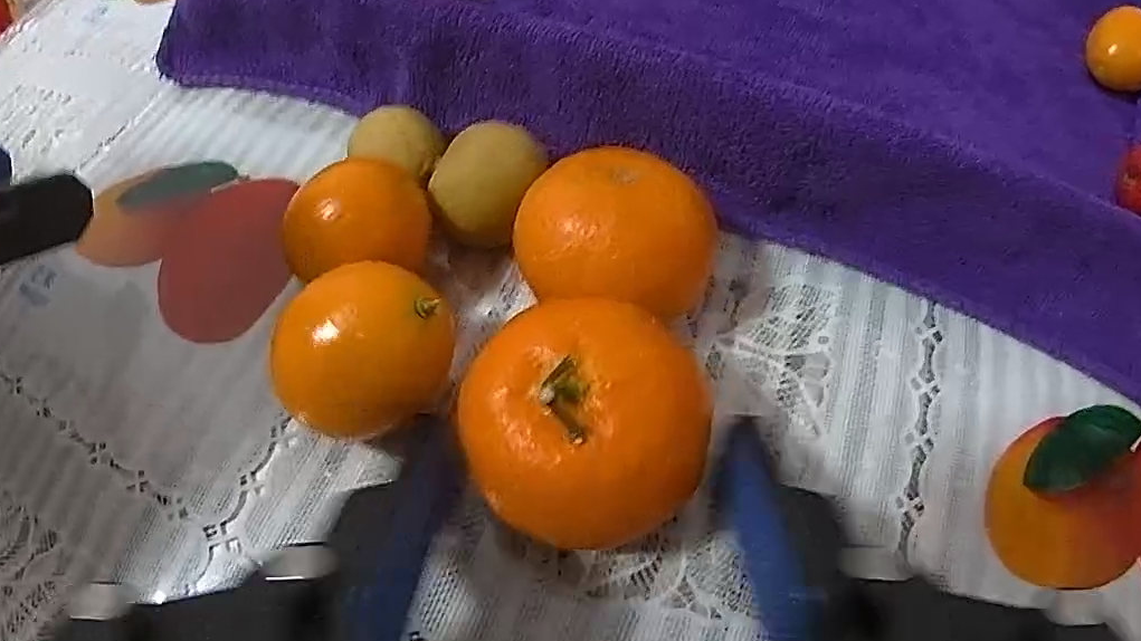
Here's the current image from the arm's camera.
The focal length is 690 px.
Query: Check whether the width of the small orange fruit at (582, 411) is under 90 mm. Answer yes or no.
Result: yes
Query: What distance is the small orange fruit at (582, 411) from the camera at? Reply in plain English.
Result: Estimated at 97 mm.
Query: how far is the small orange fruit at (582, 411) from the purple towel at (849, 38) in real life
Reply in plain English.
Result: 166 mm
